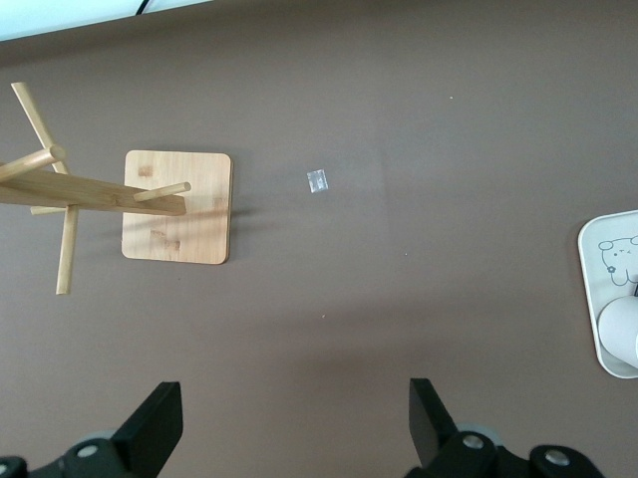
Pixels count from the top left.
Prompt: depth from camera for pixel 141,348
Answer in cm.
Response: About 58.7 cm

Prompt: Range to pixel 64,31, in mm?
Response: About 588 mm

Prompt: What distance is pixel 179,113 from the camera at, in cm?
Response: About 57.0 cm

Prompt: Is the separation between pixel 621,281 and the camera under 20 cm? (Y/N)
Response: N

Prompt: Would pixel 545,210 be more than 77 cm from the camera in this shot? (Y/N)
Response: N

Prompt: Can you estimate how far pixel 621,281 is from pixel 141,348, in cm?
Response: About 69.0 cm

